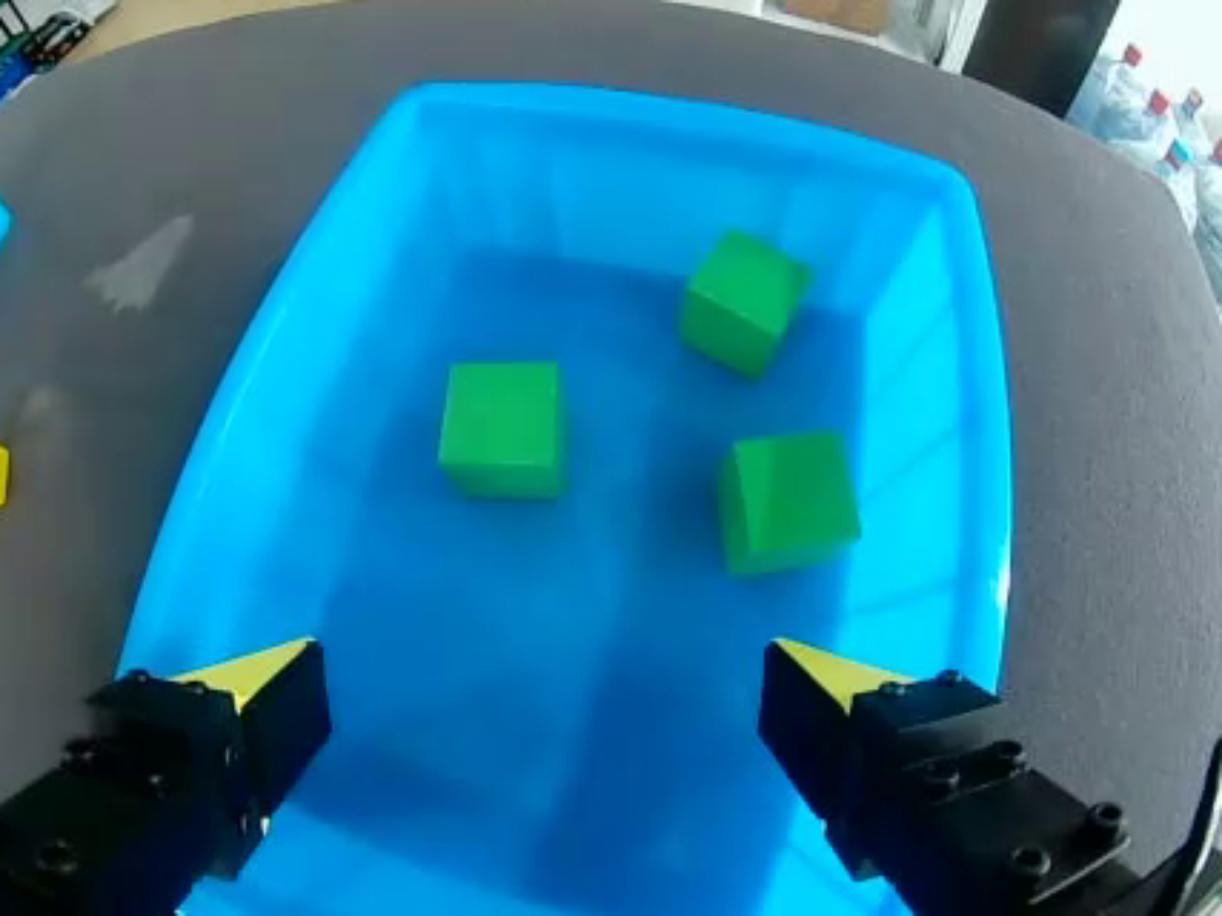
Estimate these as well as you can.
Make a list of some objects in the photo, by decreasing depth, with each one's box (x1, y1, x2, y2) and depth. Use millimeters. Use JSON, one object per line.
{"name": "green cube", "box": [681, 232, 810, 378], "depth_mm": 161}
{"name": "green cube", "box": [438, 364, 564, 498], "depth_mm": 152}
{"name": "green cube", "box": [718, 432, 861, 575], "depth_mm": 137}

